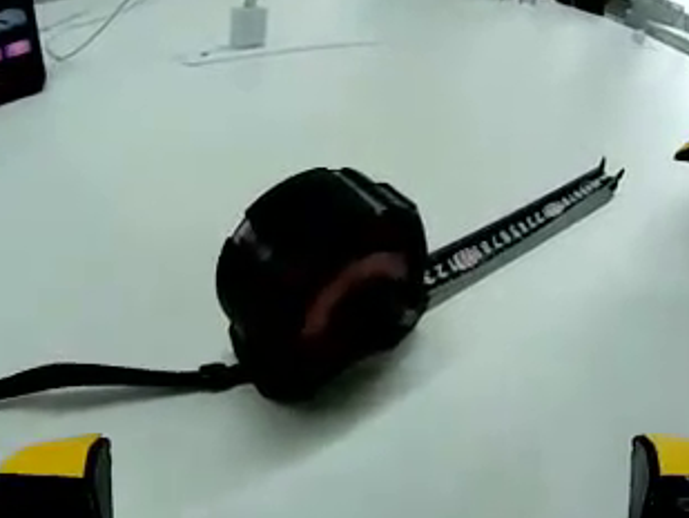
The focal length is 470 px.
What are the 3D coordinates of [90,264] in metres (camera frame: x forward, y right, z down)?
(0.239, -0.144, 0.005)

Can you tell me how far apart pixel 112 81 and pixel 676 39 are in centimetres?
314.5

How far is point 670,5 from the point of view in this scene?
2.998 metres

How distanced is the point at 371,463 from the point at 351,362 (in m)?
0.046

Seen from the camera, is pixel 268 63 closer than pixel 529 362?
No

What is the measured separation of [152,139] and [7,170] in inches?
4.93

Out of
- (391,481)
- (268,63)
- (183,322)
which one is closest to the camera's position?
(391,481)

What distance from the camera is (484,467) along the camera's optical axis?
0.584ft

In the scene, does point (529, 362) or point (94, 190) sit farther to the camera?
point (94, 190)

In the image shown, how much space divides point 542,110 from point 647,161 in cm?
13.9

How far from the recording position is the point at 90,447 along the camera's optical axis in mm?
90

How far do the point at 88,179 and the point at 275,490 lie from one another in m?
0.249

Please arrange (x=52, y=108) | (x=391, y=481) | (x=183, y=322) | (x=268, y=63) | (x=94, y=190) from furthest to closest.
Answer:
(x=268, y=63)
(x=52, y=108)
(x=94, y=190)
(x=183, y=322)
(x=391, y=481)

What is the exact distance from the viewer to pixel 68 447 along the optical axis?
0.286 ft

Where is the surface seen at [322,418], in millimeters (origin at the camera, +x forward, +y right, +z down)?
(191, -10, 67)

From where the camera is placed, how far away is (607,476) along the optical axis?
17.3cm

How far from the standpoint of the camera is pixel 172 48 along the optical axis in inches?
20.61

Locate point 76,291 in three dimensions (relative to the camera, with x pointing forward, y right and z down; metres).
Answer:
(0.223, -0.143, 0.019)

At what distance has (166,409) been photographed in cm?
18.3

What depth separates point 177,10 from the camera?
27.01 inches

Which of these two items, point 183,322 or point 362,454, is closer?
point 362,454

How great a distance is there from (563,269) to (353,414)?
0.568 feet

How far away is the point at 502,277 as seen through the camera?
0.270 meters
